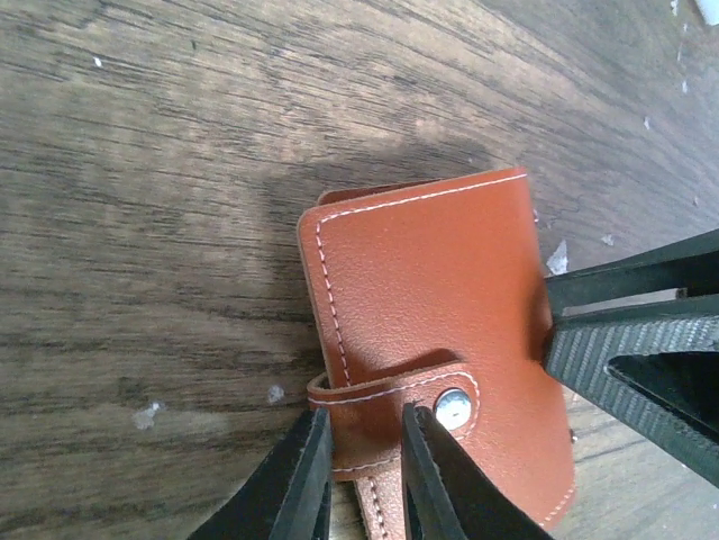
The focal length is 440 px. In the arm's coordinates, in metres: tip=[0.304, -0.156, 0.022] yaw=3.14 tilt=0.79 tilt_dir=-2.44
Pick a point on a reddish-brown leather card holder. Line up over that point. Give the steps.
Reddish-brown leather card holder: pixel (428, 291)
Going straight down, the gripper lands at: (366, 434)
Error right in the picture ≈ 0.017 m
Error up in the picture ≈ 0.031 m
Picture right, in the arm's axes = (cos(yaw), sin(yaw)) = (cos(3.14), sin(3.14)) = (-1.000, 0.002)
Picture up, in the arm's axes = (-sin(yaw), cos(yaw)) = (-0.002, -1.000)
Move = error right × picture right + error up × picture up = 0.017 × (-1.000, 0.002) + 0.031 × (-0.002, -1.000) = (-0.017, -0.031) m
Goal = tip + move = (0.304, -0.156) + (-0.017, -0.031) = (0.287, -0.187) m
Length of the move = √((-0.017)² + (-0.031)²) = 0.035 m
Lined up to begin with (within 0.02 m)? 0.035 ≥ 0.02, so no
